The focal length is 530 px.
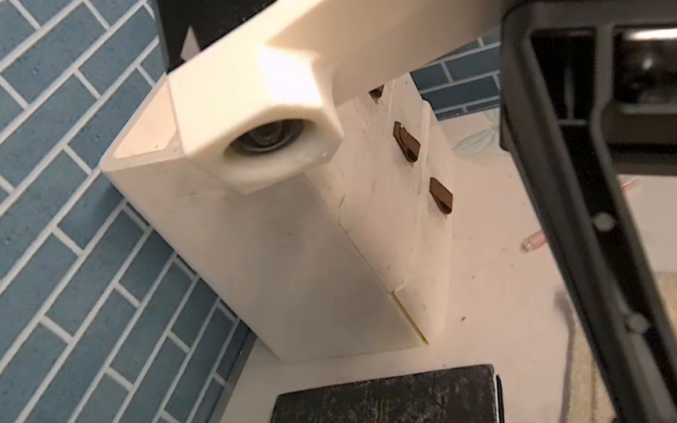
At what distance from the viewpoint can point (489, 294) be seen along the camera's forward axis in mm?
505

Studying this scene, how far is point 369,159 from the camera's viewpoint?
43.0 centimetres

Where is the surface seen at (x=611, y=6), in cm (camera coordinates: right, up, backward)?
(4.0, 2.8, -7.3)

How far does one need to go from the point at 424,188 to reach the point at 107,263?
0.318 meters

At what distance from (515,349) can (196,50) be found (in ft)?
1.349

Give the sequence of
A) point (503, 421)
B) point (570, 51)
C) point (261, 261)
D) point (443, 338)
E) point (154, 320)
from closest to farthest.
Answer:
1. point (570, 51)
2. point (503, 421)
3. point (261, 261)
4. point (443, 338)
5. point (154, 320)

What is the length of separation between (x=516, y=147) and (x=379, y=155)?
1.172 feet

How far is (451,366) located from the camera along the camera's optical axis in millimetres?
478

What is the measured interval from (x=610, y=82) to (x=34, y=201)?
1.652 ft

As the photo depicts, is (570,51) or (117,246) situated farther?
(117,246)

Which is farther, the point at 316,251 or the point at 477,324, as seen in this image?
the point at 477,324

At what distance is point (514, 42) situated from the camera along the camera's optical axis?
0.079 m

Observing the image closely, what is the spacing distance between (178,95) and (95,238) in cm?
45.3

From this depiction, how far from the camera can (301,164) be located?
0.399ft

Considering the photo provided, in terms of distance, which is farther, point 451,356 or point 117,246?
point 117,246

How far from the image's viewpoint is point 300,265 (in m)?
0.454

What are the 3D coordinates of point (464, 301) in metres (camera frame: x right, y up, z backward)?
(0.120, -0.078, -0.514)

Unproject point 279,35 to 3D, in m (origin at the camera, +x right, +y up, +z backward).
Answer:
(-0.012, 0.034, -0.105)

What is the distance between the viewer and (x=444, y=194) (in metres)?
0.528

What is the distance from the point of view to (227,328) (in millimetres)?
641

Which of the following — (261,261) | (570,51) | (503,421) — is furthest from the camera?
(261,261)

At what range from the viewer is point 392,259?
1.452 ft

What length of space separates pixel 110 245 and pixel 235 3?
468 mm
